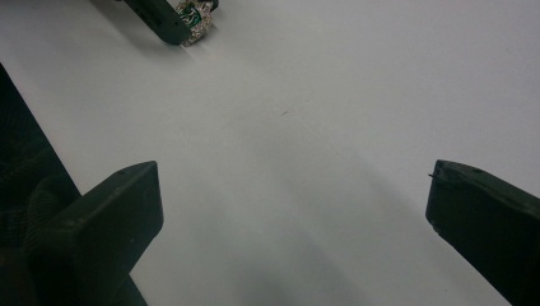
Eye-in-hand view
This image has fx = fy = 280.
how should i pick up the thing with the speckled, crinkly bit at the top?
hold it gently by its smooth dark part so you don't squash the crinkly bit.
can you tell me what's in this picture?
it's a dim view of a mostly bare, pale surface with two dark gripper fingers at the sides and a dark object with a speckled, crinkly-looking bit at the top edge.
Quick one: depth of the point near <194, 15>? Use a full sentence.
In camera coordinates, the point near <194, 15> has a depth of 202 mm.
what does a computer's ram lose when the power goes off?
the data stored in it
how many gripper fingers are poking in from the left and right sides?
there are two, one on each side.
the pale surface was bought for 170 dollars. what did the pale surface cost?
170 dollars
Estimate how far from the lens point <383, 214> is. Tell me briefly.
From the lens, point <383, 214> is about 147 mm away.
